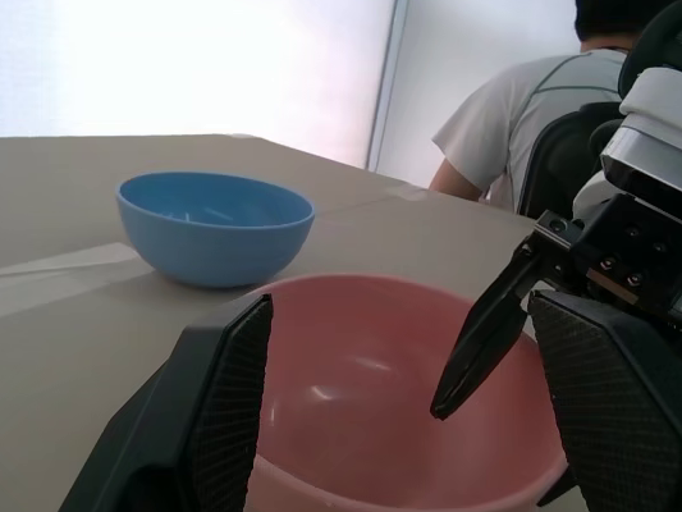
**How much distance separates the camera from pixel (587, 283)? Roughly is fine. Use a full sentence.**
The camera is separated from pixel (587, 283) by 168 millimeters.

**I need to know: is pixel (190, 328) nearer the camera than pixel (60, 1) is?**
yes

**Which one's further back, pixel (138, 191) or pixel (497, 202)? Use a full sentence.**
Of pixel (138, 191) and pixel (497, 202), the camera is farther from pixel (497, 202).

**Of pixel (545, 115) and pixel (636, 359), which lies nearer to the camera? Use a full sentence.**
Between pixel (545, 115) and pixel (636, 359), the one closer to the camera is pixel (636, 359).

**Tell me how far it is between pixel (497, 202) and pixel (587, 283). Roughly is fine. Use a full sentence.**
The distance separating pixel (497, 202) and pixel (587, 283) is roughly 783 millimeters.

